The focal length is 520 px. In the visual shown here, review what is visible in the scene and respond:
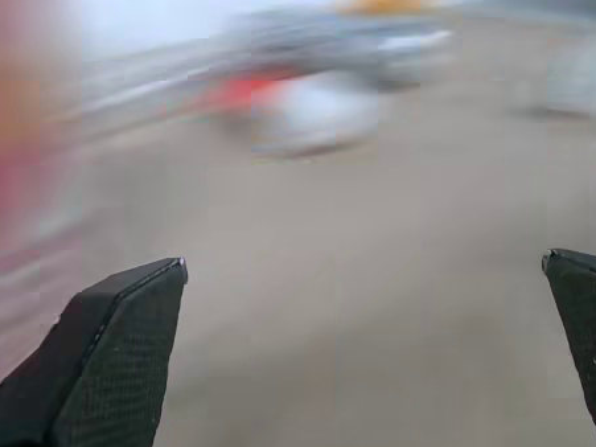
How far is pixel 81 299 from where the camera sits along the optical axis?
78mm

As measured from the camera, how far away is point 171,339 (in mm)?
96

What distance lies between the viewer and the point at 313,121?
31.8 centimetres

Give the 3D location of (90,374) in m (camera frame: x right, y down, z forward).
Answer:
(-0.025, 0.019, 0.065)

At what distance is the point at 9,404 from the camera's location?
0.061 m

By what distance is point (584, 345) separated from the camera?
0.086 meters

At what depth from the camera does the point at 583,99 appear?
34.8cm

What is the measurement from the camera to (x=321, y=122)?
12.55 inches

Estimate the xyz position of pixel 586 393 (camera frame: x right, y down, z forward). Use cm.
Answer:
(4.9, 2.9, 8.5)

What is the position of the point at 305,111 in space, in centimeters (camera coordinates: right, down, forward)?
(0.5, -6.8, 31.7)

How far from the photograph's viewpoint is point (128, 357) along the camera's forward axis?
0.249 ft

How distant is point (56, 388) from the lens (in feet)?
0.205
